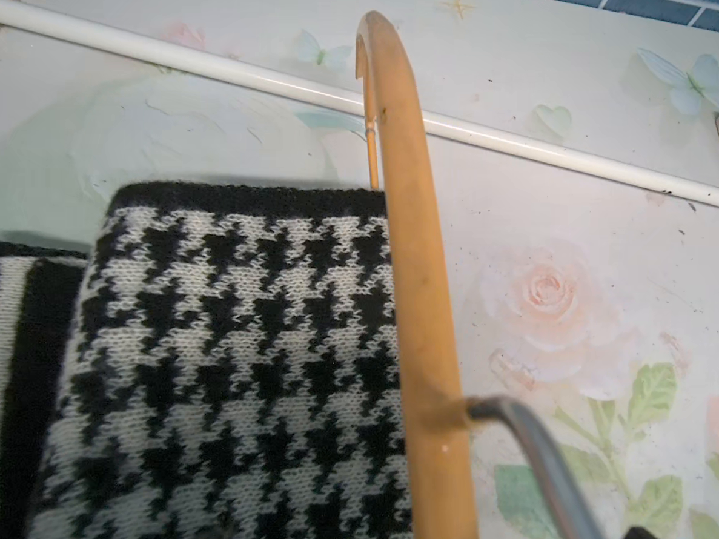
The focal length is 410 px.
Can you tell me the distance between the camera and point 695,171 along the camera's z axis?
32.6 cm

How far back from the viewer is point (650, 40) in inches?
15.67

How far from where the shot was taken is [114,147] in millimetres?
271

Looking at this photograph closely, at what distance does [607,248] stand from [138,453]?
0.992ft

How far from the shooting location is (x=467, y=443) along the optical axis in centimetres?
7.3

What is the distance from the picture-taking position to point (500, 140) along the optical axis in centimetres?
29.6

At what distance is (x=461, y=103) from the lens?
1.067ft

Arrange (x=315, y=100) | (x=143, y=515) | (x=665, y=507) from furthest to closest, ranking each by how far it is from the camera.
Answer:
(x=315, y=100) > (x=665, y=507) > (x=143, y=515)

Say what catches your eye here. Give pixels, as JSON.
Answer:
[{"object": "metal hook", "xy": [544, 484]}, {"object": "hanger", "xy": [423, 294]}]

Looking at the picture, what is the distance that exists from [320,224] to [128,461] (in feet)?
0.400

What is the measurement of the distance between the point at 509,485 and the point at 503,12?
38.1 cm

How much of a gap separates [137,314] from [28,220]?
4.16 inches

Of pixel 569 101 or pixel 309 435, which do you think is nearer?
pixel 309 435

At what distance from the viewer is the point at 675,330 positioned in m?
0.256

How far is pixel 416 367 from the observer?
75mm

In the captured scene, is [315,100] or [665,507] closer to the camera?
[665,507]

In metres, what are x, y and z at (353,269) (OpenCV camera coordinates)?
(-0.002, 0.001, 0.203)

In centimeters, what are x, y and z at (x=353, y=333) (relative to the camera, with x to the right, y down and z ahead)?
(-0.2, 2.9, 19.2)
